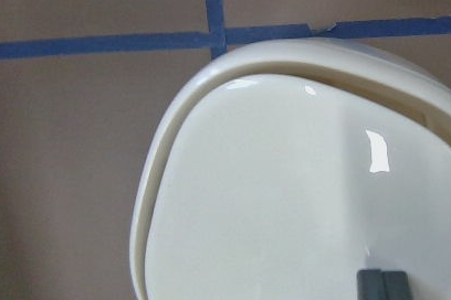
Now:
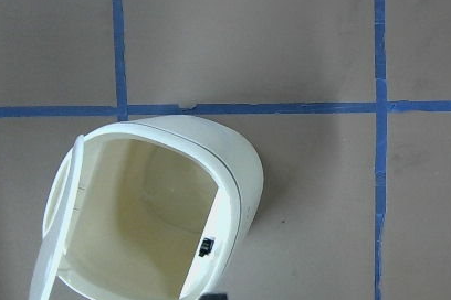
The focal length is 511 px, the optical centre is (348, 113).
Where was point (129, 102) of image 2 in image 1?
[228, 25]
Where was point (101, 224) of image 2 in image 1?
hidden
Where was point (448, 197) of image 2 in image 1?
out of view
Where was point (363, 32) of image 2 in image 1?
out of view
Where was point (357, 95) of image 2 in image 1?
out of view
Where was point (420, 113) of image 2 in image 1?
out of view
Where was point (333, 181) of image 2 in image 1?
out of view
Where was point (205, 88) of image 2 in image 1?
out of view
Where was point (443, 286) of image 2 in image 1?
out of view
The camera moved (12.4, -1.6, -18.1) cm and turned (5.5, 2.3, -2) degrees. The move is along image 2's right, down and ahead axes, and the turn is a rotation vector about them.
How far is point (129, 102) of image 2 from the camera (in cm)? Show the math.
In image 1: (228, 25)
Lens distortion: small
Without the rotation = (228, 25) rotated by (-5.5, -2.3, 2) degrees = (210, 70)
Shift in x = 210 - 129 = 81 px
Pixels from centre = 210 - 348 = -138 px
Depth = (focal length * move right - pixels from centre * move ahead) / shift = (511 * 12.4 - (-138) * (-18.1)) / 81 = (6336.4 - 2497.8) / 81 = 3838.6 / 81 = 47.4 cm
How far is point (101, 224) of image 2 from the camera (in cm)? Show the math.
In image 1: hidden, so can't triangulate
Depth by eye ~ 40.9 cm
